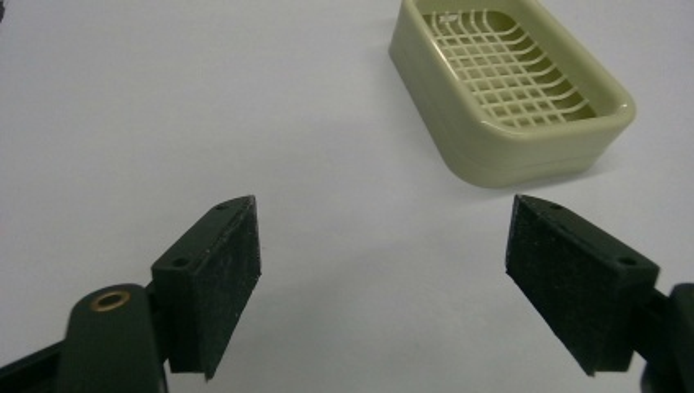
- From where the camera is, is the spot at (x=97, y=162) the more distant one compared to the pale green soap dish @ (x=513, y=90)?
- No
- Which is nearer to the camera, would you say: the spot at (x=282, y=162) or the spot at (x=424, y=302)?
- Looks like the spot at (x=424, y=302).
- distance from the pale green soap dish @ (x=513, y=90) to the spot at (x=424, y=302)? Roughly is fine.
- I get 5 in.
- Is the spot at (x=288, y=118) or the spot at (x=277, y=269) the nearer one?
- Going with the spot at (x=277, y=269).
